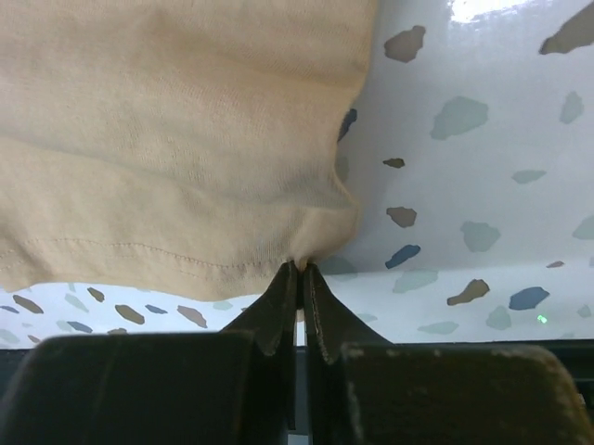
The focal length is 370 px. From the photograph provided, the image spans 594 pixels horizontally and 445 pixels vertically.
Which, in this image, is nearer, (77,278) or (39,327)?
(77,278)

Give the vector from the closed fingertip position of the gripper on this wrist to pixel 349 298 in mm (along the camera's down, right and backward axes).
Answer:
(13, 21, -12)

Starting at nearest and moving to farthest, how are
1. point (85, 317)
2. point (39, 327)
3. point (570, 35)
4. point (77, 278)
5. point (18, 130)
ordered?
1. point (570, 35)
2. point (18, 130)
3. point (77, 278)
4. point (85, 317)
5. point (39, 327)

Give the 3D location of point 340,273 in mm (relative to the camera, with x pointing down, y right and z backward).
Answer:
(18, 15, -150)

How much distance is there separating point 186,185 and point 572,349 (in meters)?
0.176

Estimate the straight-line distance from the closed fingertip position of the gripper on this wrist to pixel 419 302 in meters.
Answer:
0.053

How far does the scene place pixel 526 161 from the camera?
0.104m

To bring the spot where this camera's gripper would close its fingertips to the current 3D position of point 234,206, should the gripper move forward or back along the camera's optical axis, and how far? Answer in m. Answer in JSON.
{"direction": "back", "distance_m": 0.019}

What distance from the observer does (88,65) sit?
95 millimetres

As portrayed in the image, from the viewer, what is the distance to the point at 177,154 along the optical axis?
10.6 centimetres

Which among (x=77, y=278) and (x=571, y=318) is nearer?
(x=571, y=318)

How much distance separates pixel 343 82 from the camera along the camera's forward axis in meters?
0.095

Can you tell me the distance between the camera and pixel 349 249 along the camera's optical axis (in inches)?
5.53

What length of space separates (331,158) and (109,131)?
2.51 inches

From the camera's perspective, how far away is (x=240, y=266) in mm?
151

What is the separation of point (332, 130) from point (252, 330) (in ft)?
0.174

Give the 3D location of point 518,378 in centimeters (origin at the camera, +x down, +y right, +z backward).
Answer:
(1.3, 1.9, -3.1)

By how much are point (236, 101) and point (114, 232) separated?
0.300ft

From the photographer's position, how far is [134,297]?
0.192m

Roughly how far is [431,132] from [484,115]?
0.55 inches

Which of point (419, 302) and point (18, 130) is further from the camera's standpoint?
point (419, 302)

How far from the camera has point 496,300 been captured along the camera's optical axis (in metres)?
0.146

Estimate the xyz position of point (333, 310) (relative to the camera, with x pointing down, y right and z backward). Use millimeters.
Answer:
(21, 8, -95)

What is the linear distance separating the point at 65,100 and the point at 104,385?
97mm

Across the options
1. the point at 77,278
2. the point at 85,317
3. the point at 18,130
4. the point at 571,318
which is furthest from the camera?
the point at 85,317

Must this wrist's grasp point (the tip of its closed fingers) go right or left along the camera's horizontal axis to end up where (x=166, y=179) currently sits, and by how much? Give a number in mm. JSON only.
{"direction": "left", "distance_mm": 47}

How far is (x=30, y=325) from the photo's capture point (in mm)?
240
